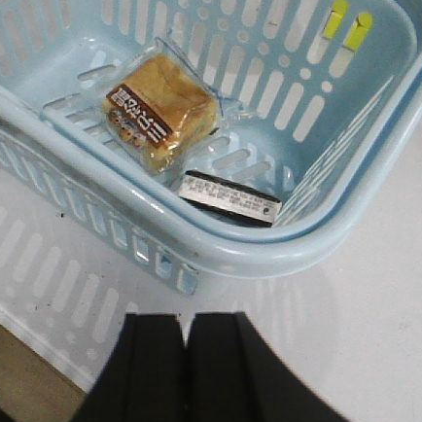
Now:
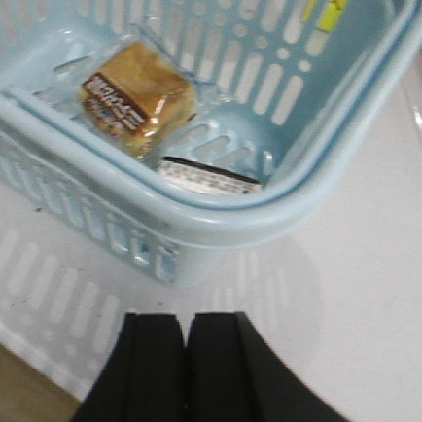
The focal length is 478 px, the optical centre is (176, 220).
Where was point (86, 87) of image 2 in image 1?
[110, 98]
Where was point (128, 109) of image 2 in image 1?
[152, 122]
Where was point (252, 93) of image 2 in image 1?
[273, 110]
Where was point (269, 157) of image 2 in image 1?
[289, 172]
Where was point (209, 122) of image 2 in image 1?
[230, 134]
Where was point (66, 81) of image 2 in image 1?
[90, 89]
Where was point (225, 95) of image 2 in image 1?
[246, 111]
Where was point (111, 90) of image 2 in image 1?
[135, 103]
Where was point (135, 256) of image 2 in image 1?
[157, 267]
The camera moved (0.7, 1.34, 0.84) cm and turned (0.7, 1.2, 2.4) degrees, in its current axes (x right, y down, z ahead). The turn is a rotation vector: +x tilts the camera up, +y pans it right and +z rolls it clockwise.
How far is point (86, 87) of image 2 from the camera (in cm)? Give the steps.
Same point in image 1: (110, 98)
Lens distortion: small
Without the rotation = (110, 98) rotated by (-0.7, -1.2, -2.4) degrees = (95, 107)
Disparity in y = 107 - 87 = 20 px
Pixels from centre = 107 - 220 = -113 px
Depth = (focal length × move down - pixels from centre × move ahead) / disparity = (478 × 1.34 - (-113) × 0.84) / 20 = (640.52 - (-94.92)) / 20 = 735.44 / 20 = 36.8 cm
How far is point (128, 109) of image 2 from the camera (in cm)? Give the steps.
Same point in image 1: (152, 122)
Lens distortion: small
Without the rotation = (152, 122) rotated by (-0.7, -1.2, -2.4) degrees = (138, 129)
Disparity in y = 129 - 109 = 20 px
Pixels from centre = 129 - 220 = -91 px
Depth = (focal length × move down - pixels from centre × move ahead) / disparity = (478 × 1.34 - (-91) × 0.84) / 20 = (640.52 - (-76.44)) / 20 = 716.96 / 20 = 35.8 cm
